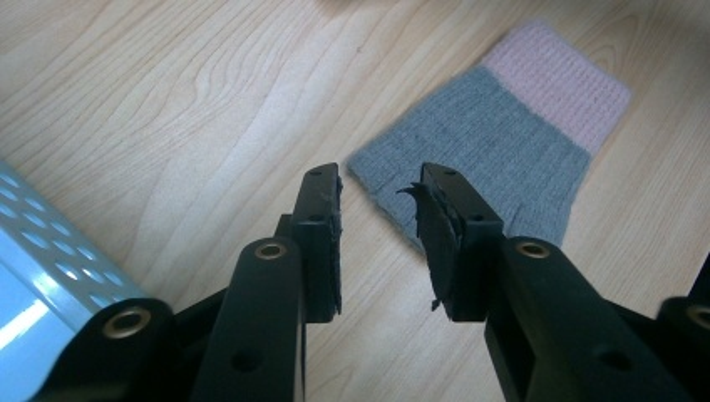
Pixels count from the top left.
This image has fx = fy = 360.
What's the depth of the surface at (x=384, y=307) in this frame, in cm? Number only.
17.8
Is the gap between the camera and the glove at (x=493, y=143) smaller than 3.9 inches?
no
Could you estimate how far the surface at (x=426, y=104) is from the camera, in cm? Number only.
20.2
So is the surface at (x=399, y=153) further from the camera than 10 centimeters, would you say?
yes
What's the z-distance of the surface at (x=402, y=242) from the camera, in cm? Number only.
18.8
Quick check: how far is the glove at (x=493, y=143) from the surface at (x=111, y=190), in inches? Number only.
7.8
